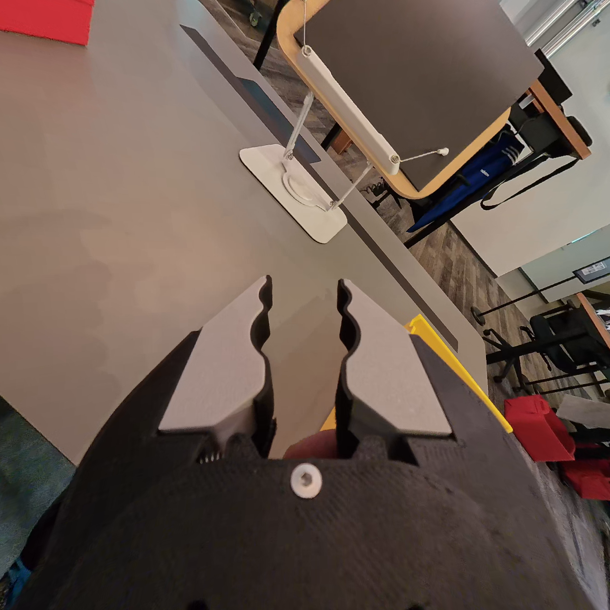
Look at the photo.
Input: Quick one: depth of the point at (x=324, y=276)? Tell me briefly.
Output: I'd say 44.4 centimetres.
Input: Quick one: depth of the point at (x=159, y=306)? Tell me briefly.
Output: I'd say 25.9 centimetres.
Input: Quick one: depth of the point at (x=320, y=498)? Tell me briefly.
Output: I'd say 4.7 centimetres.
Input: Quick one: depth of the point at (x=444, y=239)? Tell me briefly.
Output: I'd say 365.9 centimetres.
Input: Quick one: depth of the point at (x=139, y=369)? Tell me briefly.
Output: I'd say 22.5 centimetres.
